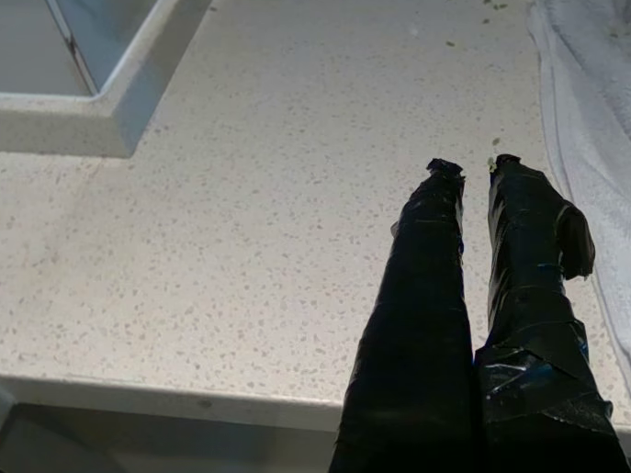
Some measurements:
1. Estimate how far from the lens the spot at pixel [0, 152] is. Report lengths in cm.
47.8
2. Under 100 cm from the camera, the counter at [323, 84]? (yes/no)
yes
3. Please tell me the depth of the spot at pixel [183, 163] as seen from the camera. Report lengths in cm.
45.6
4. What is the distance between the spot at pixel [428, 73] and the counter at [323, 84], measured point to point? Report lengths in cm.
8.9
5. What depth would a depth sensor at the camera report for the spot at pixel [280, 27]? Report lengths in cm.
56.9
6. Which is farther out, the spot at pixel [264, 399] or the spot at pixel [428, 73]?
spot at pixel [428, 73]
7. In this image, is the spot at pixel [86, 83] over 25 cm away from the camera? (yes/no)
yes
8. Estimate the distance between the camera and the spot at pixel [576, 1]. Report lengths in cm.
53.2
